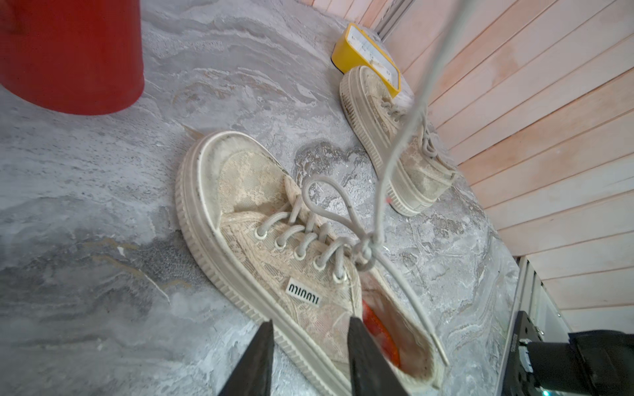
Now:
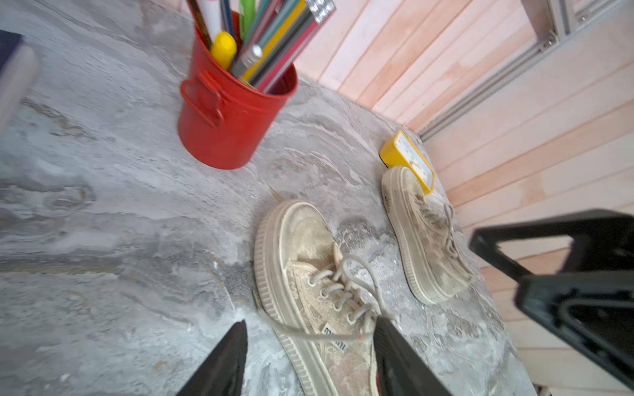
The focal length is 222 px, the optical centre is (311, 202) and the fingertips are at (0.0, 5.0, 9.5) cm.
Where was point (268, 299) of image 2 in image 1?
[211, 271]
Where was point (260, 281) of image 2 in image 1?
[195, 252]
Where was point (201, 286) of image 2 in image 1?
[105, 285]
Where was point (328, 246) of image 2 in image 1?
[278, 182]
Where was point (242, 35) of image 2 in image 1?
out of view
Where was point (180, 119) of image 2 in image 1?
out of view
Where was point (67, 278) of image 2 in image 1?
out of view
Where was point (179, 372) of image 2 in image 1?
out of view
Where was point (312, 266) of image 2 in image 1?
[257, 213]
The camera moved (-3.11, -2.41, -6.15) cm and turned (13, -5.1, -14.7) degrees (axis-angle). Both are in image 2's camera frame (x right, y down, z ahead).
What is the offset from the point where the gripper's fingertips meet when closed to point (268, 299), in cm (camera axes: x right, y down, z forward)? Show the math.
Same point in image 1: (211, 271)
Lens distortion: small
Corrected for the turn = (211, 271) rotated by (-13, 5.1, 14.7) degrees = (205, 299)
Disparity in x = 205 − 268 = -63 px
Pixels from centre = 205 − 311 = -106 px
Depth = (focal length × move right − pixels from centre × move ahead) ÷ disparity = (222 × (-3.11) − (-106) × (-6.15)) ÷ (-63) = (-690.42 − 651.9) ÷ (-63) = -1342.32 ÷ (-63) = 21.3 cm
Right of the camera ≈ -4.0 cm
Down from the camera ≈ 8.7 cm
From the fingertips = (right, down, depth) − fingertips = (-4.0, 8.7, 21.3) − (0.0, 5.0, 9.5) = (-4.0, 3.7, 11.8) cm
Between the fingers? no
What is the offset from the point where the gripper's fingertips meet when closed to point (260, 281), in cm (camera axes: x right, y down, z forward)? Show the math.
Same point in image 1: (195, 252)
Lens distortion: small
Corrected for the turn = (195, 252) rotated by (-13, 5.1, 14.7) degrees = (197, 274)
Disparity in x = 197 − 260 = -63 px
Pixels from centre = 197 − 311 = -114 px
Depth = (focal length × move right − pixels from centre × move ahead) ÷ disparity = (222 × (-3.11) − (-114) × (-6.15)) ÷ (-63) = (-690.42 − 701.1) ÷ (-63) = -1391.52 ÷ (-63) = 22.1 cm
Right of the camera ≈ -5.0 cm
Down from the camera ≈ 7.3 cm
From the fingertips = (right, down, depth) − fingertips = (-5.0, 7.3, 22.1) − (0.0, 5.0, 9.5) = (-5.0, 2.3, 12.6) cm
Between the fingers? no
